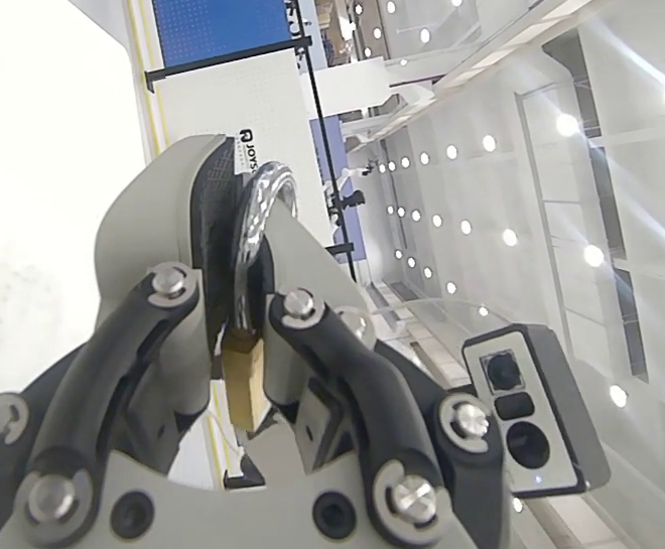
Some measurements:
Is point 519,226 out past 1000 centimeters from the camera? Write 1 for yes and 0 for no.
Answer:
0
